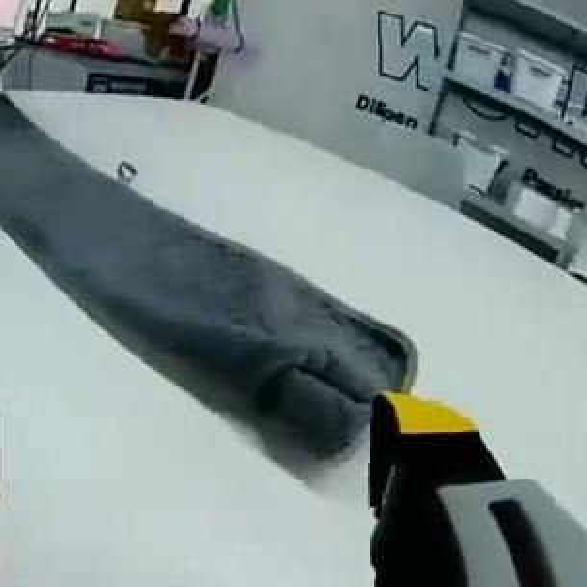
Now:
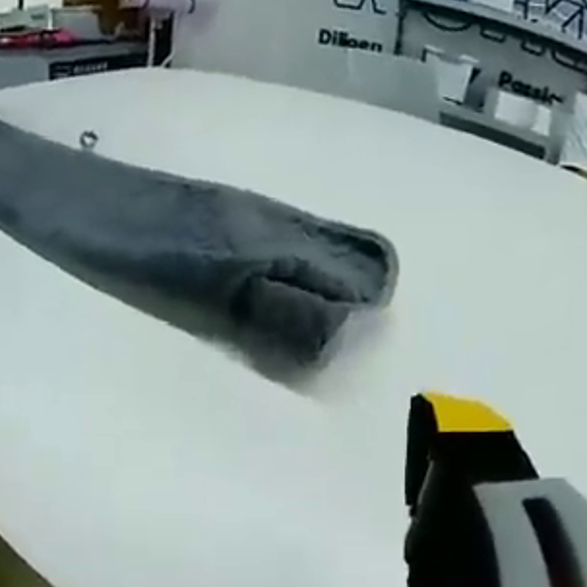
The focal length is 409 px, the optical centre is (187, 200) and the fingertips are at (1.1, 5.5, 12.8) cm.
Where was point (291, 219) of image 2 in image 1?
[321, 304]
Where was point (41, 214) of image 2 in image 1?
[70, 245]
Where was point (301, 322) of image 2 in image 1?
[326, 420]
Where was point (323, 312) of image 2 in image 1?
[349, 414]
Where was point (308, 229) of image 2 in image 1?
[337, 317]
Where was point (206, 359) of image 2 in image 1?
[222, 438]
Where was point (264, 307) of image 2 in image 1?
[293, 399]
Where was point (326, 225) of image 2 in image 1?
[355, 316]
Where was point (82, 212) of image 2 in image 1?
[112, 252]
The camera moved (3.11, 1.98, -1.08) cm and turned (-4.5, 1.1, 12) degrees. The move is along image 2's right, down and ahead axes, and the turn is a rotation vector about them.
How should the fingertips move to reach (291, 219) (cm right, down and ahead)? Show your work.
Match in image 1: (321, 304)
Lens distortion: too large to triangulate
Estimated depth ≈ 34.5 cm
Right of the camera ≈ 9.0 cm
Down from the camera ≈ 1.7 cm
Offset = (right, down, depth) - fingertips = (9.0, 1.7, 34.5) - (1.1, 5.5, 12.8) = (7.9, -3.8, 21.7) cm
Is that point where the fingertips would close? no
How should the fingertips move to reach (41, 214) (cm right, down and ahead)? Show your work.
Match in image 1: (70, 245)
Lens distortion: too large to triangulate
Estimated depth ≈ 35.1 cm
Right of the camera ≈ -13.1 cm
Down from the camera ≈ 1.2 cm
Offset = (right, down, depth) - fingertips = (-13.1, 1.2, 35.1) - (1.1, 5.5, 12.8) = (-14.2, -4.3, 22.3) cm
Is that point where the fingertips would close? no
